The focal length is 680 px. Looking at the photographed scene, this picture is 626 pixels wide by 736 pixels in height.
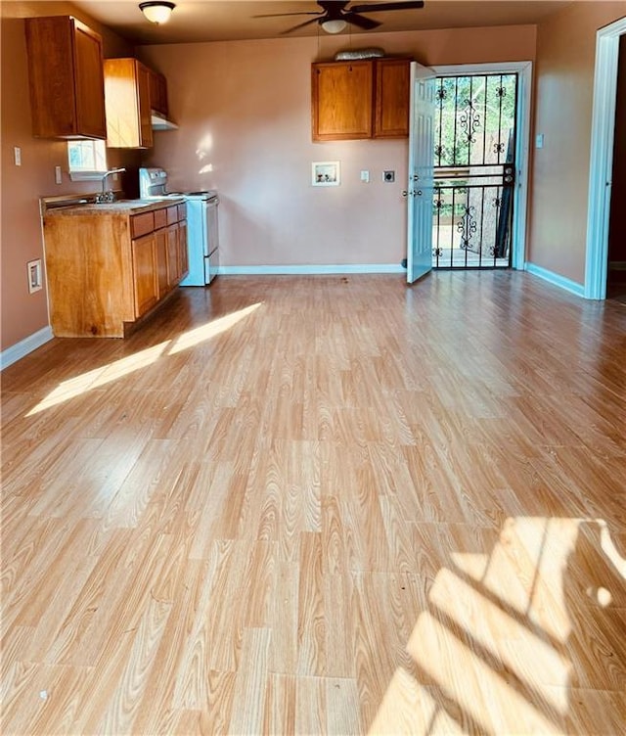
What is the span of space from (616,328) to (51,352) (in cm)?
385

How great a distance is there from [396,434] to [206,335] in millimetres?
2211

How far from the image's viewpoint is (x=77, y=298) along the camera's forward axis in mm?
4766

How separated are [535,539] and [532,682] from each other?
647 millimetres

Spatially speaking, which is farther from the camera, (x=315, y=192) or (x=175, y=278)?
(x=315, y=192)

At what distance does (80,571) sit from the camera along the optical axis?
6.32 feet

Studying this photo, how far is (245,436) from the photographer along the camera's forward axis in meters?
2.94

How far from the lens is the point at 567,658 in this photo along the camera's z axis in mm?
1546

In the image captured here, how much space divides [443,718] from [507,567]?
632 mm

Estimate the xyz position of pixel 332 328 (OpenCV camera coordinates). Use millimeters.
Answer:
(139, -289, 4977)

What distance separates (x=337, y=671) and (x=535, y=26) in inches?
280

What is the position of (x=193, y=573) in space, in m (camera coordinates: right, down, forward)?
(-0.34, 0.57, 1.91)

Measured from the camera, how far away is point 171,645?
160 cm

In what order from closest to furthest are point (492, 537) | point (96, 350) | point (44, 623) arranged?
point (44, 623), point (492, 537), point (96, 350)

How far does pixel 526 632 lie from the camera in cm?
163

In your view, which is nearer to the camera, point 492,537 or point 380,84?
point 492,537

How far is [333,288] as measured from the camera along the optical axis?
6.71 meters

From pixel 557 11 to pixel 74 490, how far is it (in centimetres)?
616

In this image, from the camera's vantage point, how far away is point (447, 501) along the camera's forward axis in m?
2.32

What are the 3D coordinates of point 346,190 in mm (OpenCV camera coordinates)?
(368, -1937, 7434)

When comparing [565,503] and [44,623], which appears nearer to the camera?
[44,623]

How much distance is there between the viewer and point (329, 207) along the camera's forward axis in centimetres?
749

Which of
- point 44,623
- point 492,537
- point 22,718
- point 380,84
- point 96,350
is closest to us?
point 22,718
